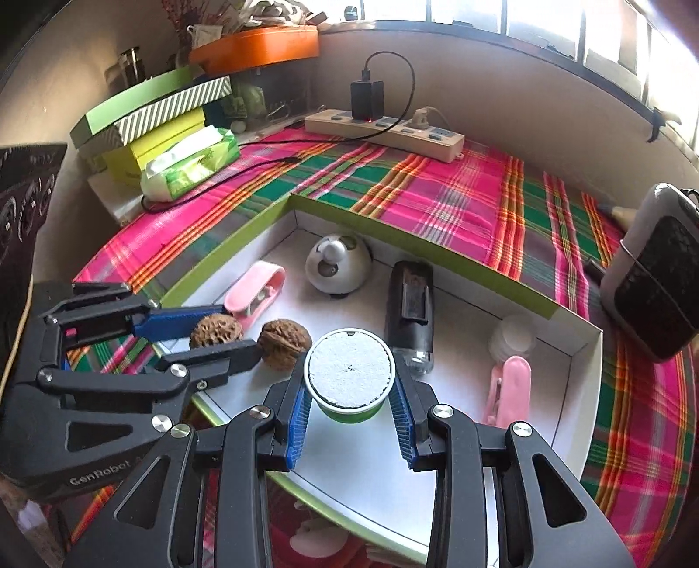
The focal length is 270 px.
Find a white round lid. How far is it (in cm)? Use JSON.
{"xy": [349, 370], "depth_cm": 9.6}
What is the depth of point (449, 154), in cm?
29.9
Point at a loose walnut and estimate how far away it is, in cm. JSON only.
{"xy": [284, 342], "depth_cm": 13.1}
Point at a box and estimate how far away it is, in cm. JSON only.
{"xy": [393, 226], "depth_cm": 16.6}
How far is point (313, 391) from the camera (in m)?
0.09
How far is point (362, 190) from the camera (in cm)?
25.9
